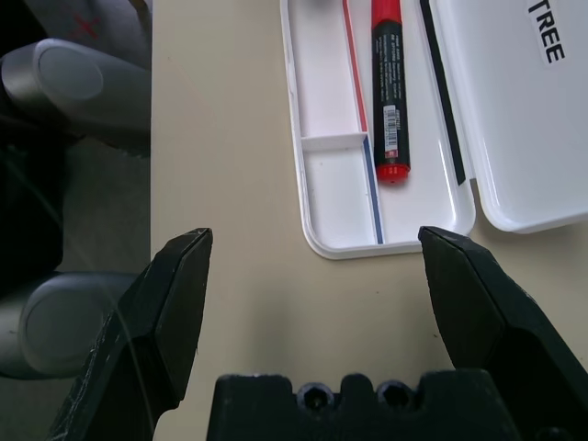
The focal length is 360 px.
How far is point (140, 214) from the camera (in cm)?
93.6
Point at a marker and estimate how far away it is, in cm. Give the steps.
Location: (390, 118)
Edge pixels: (373, 92), (405, 90)
Size in pixels = sqrt((405 - 373)**2 + (92 - 90)**2) = 32 px
True size ~ 1.7 cm
Depth = focal length * true size / size in pixels = 360 * 1.7 / 32 = 19.1 cm
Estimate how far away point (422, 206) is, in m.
0.193
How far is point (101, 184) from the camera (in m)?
0.964
